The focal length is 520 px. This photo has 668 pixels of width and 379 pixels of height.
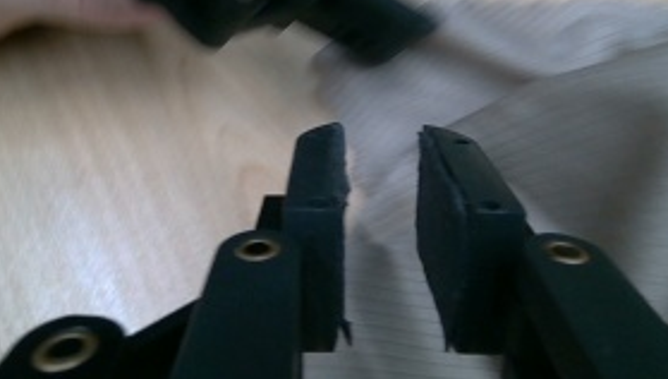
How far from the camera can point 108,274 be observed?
0.145 metres

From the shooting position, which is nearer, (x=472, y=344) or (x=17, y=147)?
(x=472, y=344)

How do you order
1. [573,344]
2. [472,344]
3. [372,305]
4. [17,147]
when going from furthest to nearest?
[17,147], [372,305], [472,344], [573,344]

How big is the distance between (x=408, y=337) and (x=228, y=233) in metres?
0.056

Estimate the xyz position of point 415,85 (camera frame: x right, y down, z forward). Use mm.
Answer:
(26, -34, 165)

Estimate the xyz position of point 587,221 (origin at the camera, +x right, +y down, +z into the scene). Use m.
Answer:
(0.066, 0.008, 0.136)

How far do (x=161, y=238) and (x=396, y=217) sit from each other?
66mm

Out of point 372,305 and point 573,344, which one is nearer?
point 573,344

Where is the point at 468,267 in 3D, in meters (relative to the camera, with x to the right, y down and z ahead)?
(0.019, 0.011, 0.074)

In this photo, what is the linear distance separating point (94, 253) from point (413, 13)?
0.112m

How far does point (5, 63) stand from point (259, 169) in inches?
3.80

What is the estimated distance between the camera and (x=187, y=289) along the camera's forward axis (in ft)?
0.469

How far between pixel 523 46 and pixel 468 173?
0.339ft

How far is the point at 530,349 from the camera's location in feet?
0.223

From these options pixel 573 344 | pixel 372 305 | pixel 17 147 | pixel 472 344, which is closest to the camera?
pixel 573 344

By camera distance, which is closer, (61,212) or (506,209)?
(506,209)

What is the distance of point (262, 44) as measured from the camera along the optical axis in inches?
6.80

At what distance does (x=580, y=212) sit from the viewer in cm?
13.6

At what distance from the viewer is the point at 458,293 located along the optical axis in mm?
76

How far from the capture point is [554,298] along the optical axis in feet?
0.203

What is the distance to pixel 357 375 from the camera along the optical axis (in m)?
0.133

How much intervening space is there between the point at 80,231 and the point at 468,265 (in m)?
0.118

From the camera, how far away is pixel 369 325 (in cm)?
13.8
